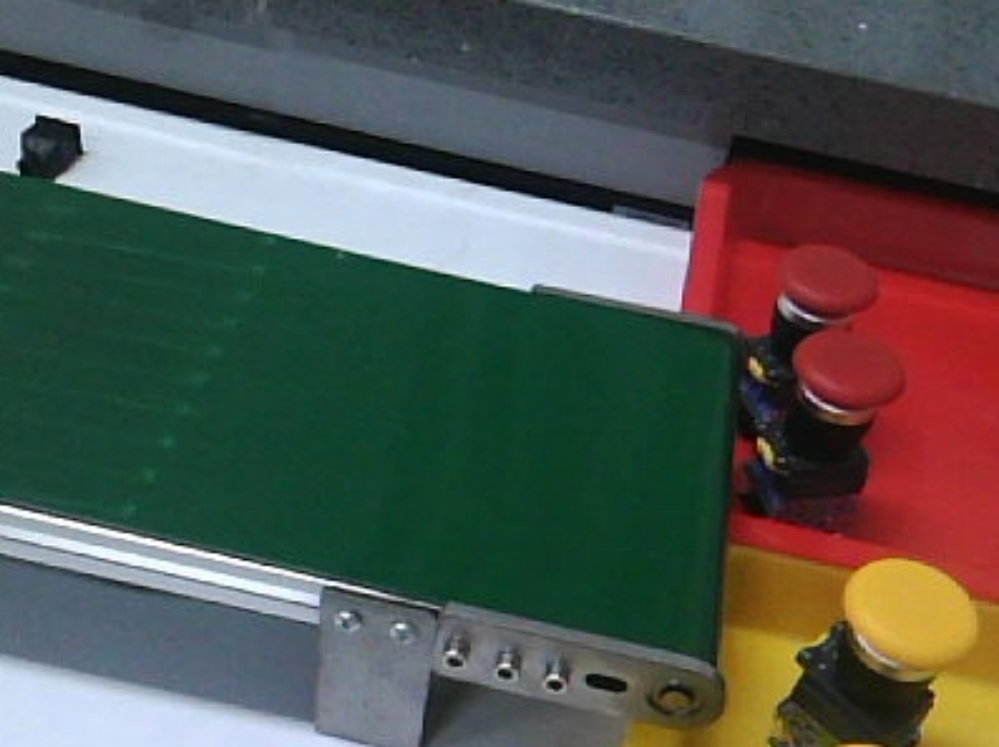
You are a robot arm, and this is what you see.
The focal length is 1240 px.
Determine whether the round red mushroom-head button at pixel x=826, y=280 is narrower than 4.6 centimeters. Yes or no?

yes

